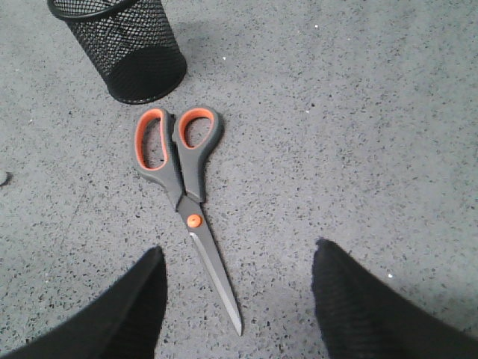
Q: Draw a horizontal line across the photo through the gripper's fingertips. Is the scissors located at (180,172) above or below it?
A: The scissors located at (180,172) appears above the gripper's fingertips in the photo.
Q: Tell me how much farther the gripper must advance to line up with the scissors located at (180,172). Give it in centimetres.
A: About 17.1 cm, forward only.
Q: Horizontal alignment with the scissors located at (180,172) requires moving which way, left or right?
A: Left, as far as I can tell.
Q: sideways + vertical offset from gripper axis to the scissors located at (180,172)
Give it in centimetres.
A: Shift 4.7 cm to the left and 3.1 cm down.
